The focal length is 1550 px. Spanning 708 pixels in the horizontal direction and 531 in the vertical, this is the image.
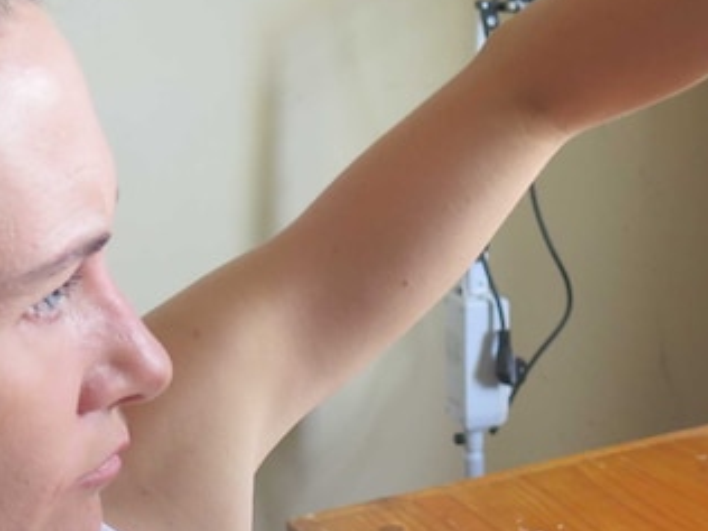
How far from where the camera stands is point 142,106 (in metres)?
1.95

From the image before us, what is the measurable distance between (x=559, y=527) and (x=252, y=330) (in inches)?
15.3

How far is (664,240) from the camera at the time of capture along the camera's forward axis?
2.26 m

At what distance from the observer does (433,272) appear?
3.25 feet

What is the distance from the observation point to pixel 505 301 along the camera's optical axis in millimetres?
2088

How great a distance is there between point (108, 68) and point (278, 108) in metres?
0.22

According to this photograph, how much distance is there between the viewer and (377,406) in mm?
2146

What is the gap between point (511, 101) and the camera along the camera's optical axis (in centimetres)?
97

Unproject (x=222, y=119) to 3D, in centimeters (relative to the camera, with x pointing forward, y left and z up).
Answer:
(198, 16, 18)

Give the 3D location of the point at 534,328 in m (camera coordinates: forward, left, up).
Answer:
(2.21, -0.26, -0.09)

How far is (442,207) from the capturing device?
0.97 meters

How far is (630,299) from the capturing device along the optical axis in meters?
2.27

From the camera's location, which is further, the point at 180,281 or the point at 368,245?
the point at 180,281

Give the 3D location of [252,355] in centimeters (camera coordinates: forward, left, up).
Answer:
(95, 6, -5)

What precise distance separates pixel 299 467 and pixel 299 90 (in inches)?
19.9

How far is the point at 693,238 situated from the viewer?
7.48ft

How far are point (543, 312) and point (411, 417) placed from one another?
0.24 metres

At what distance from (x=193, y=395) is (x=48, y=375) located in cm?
27

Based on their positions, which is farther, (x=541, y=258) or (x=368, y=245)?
(x=541, y=258)

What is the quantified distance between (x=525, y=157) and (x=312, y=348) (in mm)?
181
